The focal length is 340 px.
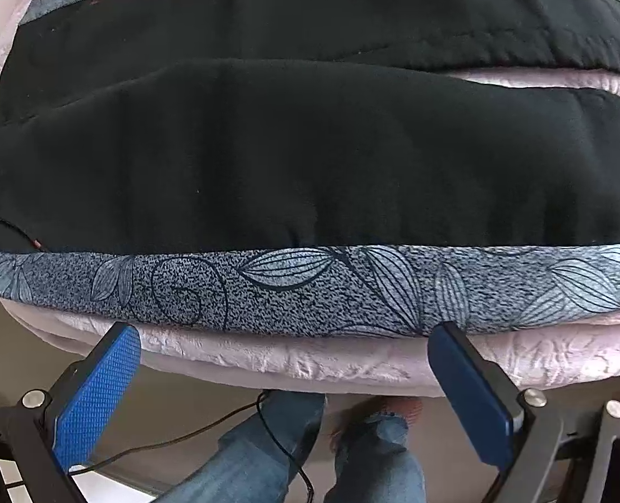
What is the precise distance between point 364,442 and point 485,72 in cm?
61.5

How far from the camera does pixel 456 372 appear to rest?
9.3 cm

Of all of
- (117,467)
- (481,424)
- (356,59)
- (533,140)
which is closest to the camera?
(481,424)

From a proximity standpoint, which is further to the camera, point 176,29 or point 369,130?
point 176,29

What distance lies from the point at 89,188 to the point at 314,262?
0.518ft

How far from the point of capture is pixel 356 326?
168mm

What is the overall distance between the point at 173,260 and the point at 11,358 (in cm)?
132.6

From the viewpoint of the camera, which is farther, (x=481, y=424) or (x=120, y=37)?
(x=120, y=37)

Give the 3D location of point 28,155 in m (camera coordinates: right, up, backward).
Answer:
(-0.226, 0.074, -0.198)

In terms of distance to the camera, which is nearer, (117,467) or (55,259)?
(55,259)

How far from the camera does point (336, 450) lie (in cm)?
67.8

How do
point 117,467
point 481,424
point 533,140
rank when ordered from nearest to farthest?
point 481,424
point 533,140
point 117,467

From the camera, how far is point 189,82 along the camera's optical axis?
6.78 inches

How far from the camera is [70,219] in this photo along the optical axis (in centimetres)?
19.8

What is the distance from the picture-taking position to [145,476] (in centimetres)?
79.3

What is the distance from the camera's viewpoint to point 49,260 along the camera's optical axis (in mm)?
200

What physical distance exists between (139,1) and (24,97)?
145 mm

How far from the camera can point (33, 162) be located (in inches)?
7.80

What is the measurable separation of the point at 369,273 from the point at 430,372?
71 mm

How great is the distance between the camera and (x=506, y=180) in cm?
15.7

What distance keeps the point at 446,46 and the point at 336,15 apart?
0.250 ft

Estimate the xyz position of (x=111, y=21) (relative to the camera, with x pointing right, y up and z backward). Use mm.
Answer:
(-174, 204, -214)

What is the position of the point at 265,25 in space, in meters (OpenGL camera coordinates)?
(-0.028, 0.155, -0.196)
